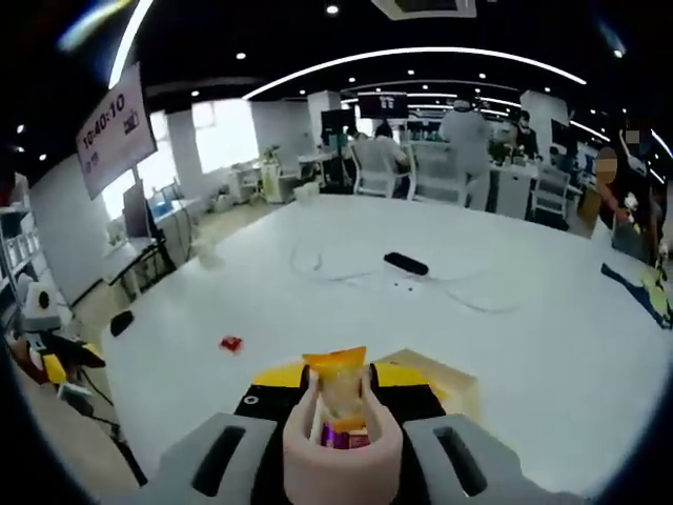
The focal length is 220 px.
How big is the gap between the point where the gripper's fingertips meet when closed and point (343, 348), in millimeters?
229

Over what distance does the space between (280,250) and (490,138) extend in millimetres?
1994

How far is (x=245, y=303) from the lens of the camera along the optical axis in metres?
0.46

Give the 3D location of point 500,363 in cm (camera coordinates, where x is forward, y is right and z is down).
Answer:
(25.7, 25.2, 16.2)

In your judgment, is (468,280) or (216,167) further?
(216,167)

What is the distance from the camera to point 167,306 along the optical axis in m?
0.47

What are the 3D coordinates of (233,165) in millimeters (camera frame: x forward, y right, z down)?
(4351, -2428, -2170)

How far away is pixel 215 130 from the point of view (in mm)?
3829

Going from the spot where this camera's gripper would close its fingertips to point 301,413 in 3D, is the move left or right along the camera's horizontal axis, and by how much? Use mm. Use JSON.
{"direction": "left", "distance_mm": 24}

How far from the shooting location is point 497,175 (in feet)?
6.29

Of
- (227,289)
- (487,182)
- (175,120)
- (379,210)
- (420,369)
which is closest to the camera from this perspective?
(420,369)

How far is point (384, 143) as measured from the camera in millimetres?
1727

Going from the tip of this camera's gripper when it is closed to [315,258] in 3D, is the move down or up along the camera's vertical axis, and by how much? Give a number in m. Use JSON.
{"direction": "up", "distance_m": 0.062}

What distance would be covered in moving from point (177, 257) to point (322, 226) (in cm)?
192.8

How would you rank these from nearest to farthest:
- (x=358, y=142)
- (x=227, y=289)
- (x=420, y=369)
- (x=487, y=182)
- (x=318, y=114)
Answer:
(x=420, y=369), (x=227, y=289), (x=487, y=182), (x=358, y=142), (x=318, y=114)

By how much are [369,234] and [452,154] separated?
124.8cm

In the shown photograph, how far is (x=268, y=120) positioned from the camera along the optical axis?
480.2 centimetres

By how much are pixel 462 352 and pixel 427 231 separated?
444 mm

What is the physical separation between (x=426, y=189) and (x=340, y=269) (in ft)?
4.85

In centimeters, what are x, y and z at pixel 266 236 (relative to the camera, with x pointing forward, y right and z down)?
(76.5, -26.4, -8.8)

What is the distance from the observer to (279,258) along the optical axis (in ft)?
2.03

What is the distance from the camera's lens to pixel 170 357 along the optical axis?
0.32 meters

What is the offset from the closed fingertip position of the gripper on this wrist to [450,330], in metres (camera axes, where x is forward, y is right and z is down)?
(0.209, 0.178, 0.065)

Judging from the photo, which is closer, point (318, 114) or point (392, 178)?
point (392, 178)

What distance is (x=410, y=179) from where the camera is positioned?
5.734 feet

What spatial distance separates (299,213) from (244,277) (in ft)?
1.54

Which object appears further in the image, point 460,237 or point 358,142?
point 358,142
